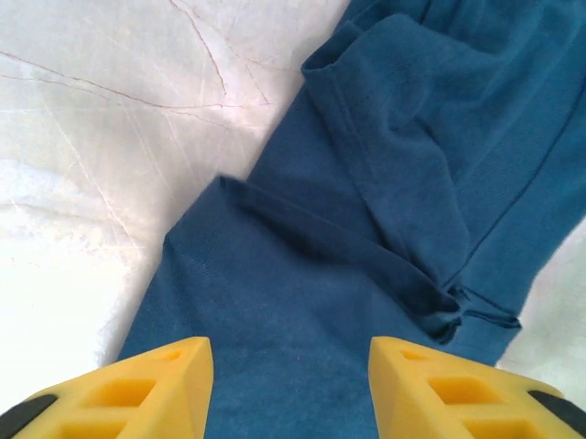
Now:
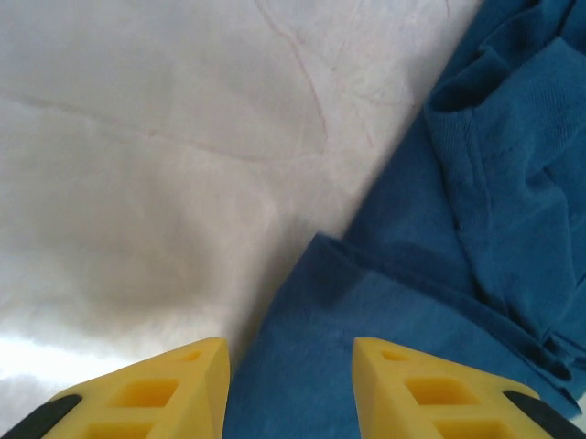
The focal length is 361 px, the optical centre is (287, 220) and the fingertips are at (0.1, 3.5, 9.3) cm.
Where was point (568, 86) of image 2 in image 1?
[405, 47]
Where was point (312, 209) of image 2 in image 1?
[217, 153]
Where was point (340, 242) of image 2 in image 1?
[244, 182]
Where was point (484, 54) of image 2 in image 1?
[345, 25]
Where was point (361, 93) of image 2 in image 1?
[253, 59]
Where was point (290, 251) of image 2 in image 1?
[199, 187]
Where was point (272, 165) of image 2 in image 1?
[178, 112]
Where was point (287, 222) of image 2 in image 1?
[195, 162]
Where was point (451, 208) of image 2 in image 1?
[338, 156]
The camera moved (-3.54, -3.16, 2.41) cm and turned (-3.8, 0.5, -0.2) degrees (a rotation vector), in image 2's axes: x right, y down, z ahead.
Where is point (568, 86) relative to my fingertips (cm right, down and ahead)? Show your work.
In image 1: (405, 47)
Lens distortion: small
Corrected for the turn = (405, 47) rotated by (3.8, -0.5, 0.2) degrees = (406, 18)
Shift in x = 406 - 568 = -162 px
Pixels from centre = 406 - 287 = 119 px
Depth = (focal length × move right - pixels from centre × move ahead) / shift = (361 × (-3.54) - 119 × 2.41) / (-162) = (-1277.94 - 286.79) / (-162) = -1564.73 / (-162) = 9.7 cm
Right of the camera = (x - centre x) × depth / focal length = (568 - 287) × 9.7 / 361 = 7.6 cm
Down from the camera = (y - centre y) × depth / focal length = (86 - 220) × 9.7 / 361 = -3.6 cm
From the fingertips = (right, down, depth) - fingertips = (7.6, -3.6, 9.7) - (0.1, 3.5, 9.3) = (7.5, -7.1, 0.4) cm
Between the fingers? no
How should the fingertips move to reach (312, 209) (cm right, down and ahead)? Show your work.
In image 1: (217, 153)
Lens distortion: small
Corrected for the turn = (217, 153) rotated by (3.8, -0.5, 0.2) degrees = (213, 127)
Shift in x = 213 - 312 = -99 px
Pixels from centre = 213 - 287 = -74 px
Depth = (focal length × move right - pixels from centre × move ahead) / shift = (361 × (-3.54) - (-74) × 2.41) / (-99) = (-1277.94 - (-178.34)) / (-99) = -1099.6 / (-99) = 11.1 cm
Right of the camera = (x - centre x) × depth / focal length = (312 - 287) × 11.1 / 361 = 0.8 cm
Down from the camera = (y - centre y) × depth / focal length = (209 - 220) × 11.1 / 361 = -0.3 cm
From the fingertips = (right, down, depth) - fingertips = (0.8, -0.3, 11.1) - (0.1, 3.5, 9.3) = (0.7, -3.8, 1.8) cm
Between the fingers? no
